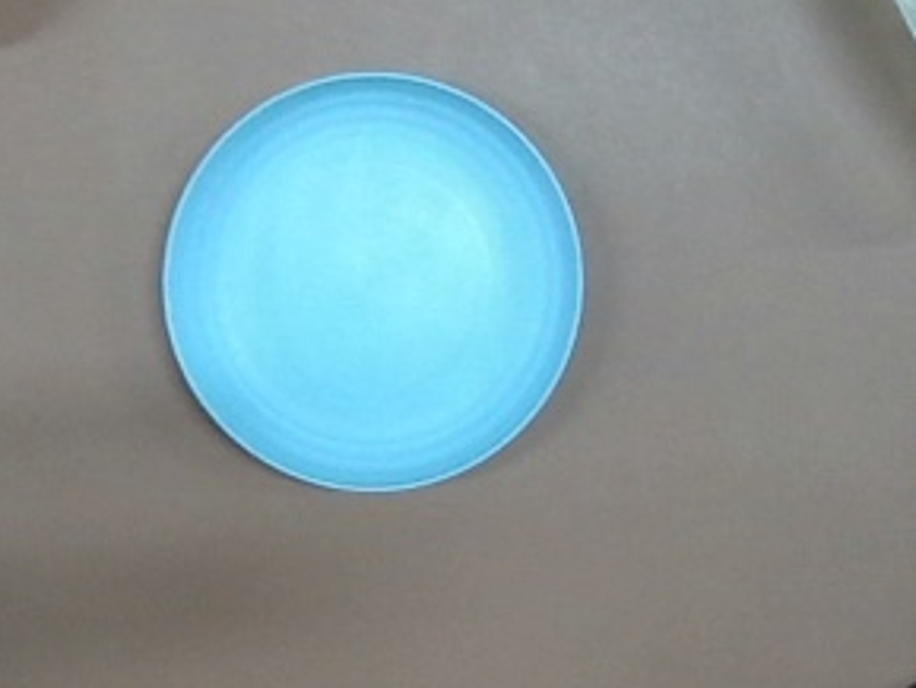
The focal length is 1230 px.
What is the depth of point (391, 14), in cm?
58.8
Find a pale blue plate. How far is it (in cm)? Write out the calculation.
Position in the image: (375, 252)
Opposite edges: (166, 282), (581, 282)
Apparent size = 581 − 166 = 415 px
Real size ≈ 20.2 cm
Depth = focal length × real size / apparent size = 1230 × 20.2 / 415 = 59.9 cm
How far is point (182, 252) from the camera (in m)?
0.596
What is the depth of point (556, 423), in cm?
61.6
